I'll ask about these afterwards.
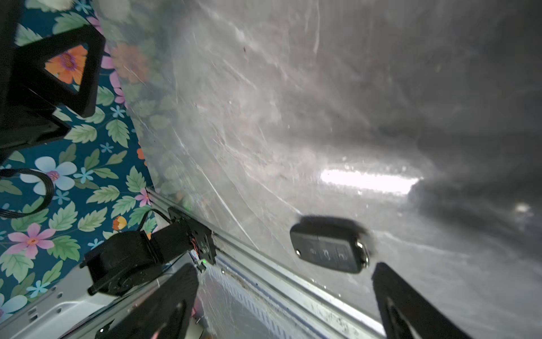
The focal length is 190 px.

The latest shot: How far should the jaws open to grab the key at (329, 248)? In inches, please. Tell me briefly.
For the key at (329, 248), the width is 1.6 in.
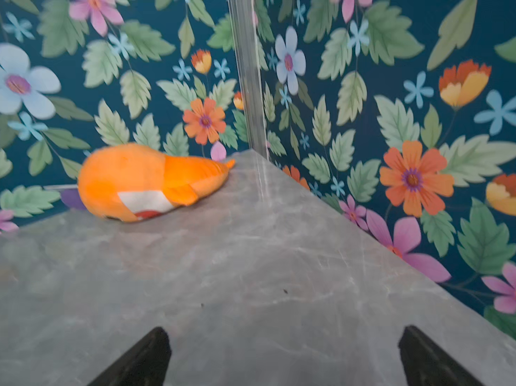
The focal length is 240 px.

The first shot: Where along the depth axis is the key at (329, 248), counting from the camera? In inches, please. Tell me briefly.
The key at (329, 248) lies at roughly 5.9 in from the camera.
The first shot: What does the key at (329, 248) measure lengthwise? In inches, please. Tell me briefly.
The true length of the key at (329, 248), not its pixel size, is 2.7 in.
